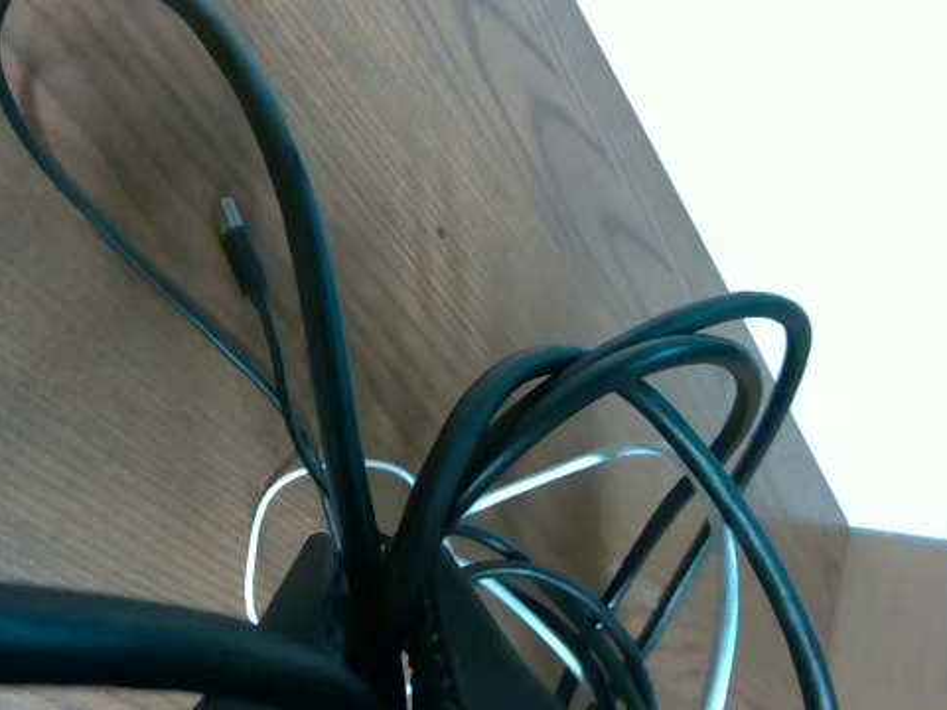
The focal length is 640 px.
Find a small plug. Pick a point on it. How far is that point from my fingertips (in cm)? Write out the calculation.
Where the fingertips would meet: at (375, 582), depth ≈ 9.5 cm
Small plug: at (233, 237), depth ≈ 27.2 cm
Forward = object depth - fingertip depth = 27.2 - 9.5 = 17.7 cm
Right of the fingertips ≈ -6.2 cm
Down from the fingertips ≈ -8.4 cm
Total distance = √(forward² + right² + down²) = √(17.7² + (-6.2)² + (-8.4)²) = 20.5 cm
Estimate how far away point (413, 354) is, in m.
0.344
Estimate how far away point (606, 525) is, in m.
0.468
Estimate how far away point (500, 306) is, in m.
0.393
